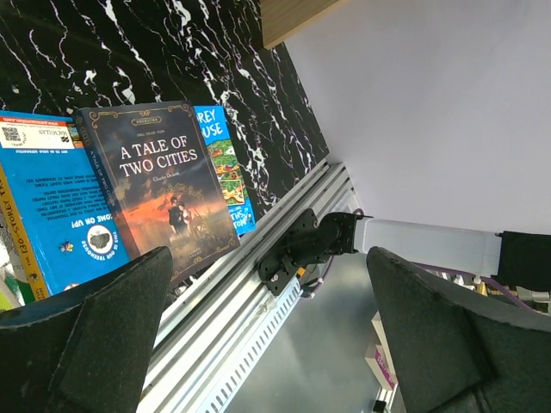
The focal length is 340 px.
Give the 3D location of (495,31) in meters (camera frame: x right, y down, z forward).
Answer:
(0.376, -0.307, 0.570)

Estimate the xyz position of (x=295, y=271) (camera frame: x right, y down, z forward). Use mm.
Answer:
(34, 112, 610)

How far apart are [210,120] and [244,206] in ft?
0.447

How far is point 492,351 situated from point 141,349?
102mm

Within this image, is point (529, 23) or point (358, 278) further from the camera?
point (358, 278)

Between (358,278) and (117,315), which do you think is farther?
(358,278)

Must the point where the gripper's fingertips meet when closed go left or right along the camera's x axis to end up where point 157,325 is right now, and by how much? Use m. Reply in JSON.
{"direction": "left", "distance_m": 0.044}

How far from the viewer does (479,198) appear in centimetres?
73.7

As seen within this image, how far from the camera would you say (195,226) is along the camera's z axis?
1.383 feet

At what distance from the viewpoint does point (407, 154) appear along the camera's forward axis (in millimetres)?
761

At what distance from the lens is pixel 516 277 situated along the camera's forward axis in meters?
0.376

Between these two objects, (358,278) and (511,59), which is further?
(358,278)

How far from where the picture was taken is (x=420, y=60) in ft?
2.121

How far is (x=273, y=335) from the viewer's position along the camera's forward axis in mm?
560

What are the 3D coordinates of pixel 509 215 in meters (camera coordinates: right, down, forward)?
(0.508, 0.013, 0.726)

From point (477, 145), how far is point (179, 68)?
23.30 inches

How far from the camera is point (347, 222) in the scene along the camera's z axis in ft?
1.733

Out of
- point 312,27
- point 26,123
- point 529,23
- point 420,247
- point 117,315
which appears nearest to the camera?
point 117,315

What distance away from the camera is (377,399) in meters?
0.798

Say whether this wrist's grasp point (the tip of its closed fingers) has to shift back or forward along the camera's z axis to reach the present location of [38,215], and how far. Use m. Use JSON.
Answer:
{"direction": "forward", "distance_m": 0.136}

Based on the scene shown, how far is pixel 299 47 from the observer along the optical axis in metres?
0.735

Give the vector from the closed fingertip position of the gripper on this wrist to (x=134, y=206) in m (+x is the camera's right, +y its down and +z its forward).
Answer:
(-0.151, -0.022, 0.211)

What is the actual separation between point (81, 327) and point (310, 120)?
2.398 ft

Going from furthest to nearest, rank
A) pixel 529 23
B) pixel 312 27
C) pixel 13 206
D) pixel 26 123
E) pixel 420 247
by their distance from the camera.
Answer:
pixel 312 27
pixel 529 23
pixel 420 247
pixel 26 123
pixel 13 206

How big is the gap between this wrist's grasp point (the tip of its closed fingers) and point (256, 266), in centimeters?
41.7

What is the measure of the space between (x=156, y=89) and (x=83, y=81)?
0.097 m

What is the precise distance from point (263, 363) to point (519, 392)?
0.522 meters
